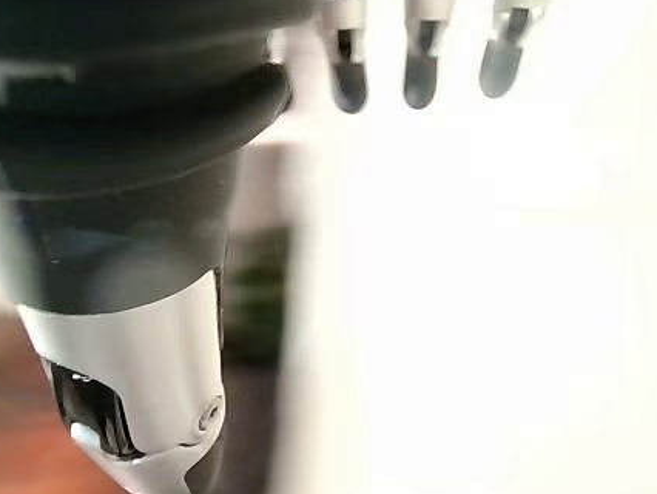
From where the picture was taken, point (x=117, y=454) is about 0.091 m away.
The distance from the camera to point (x=602, y=264) is 0.401 m.
When point (x=522, y=23) and point (x=415, y=457) are compared by distance to the camera, the closer is point (x=522, y=23).
The range from the camera to point (x=222, y=45) is 0.062 m.
